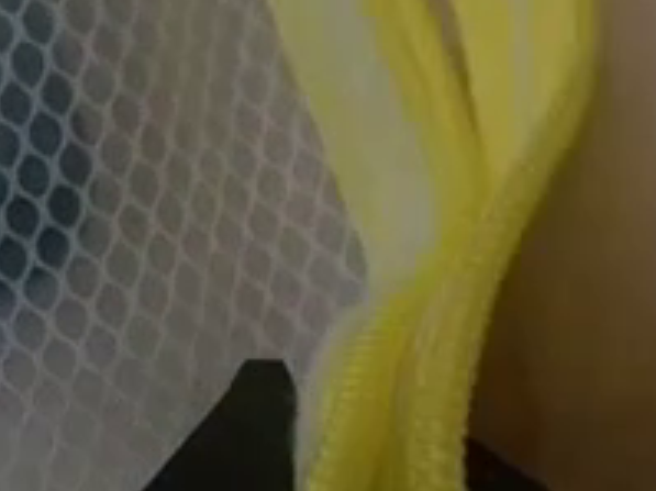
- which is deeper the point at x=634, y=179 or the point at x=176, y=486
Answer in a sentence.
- Looking at the point at x=634, y=179 and the point at x=176, y=486, the one further back is the point at x=634, y=179.
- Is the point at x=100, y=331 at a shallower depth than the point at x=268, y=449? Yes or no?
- no
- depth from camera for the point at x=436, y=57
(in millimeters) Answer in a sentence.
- The point at x=436, y=57 has a depth from the camera of 112 millimeters.
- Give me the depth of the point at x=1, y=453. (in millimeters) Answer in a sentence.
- The point at x=1, y=453 has a depth from the camera of 128 millimeters.
